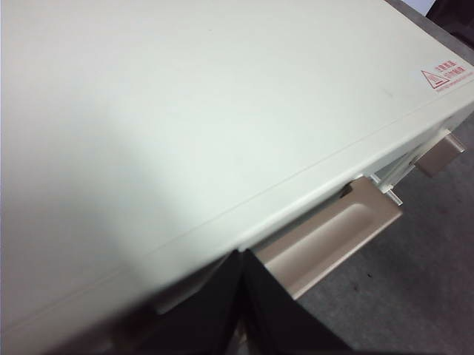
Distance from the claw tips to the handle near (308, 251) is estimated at 0.030 meters.
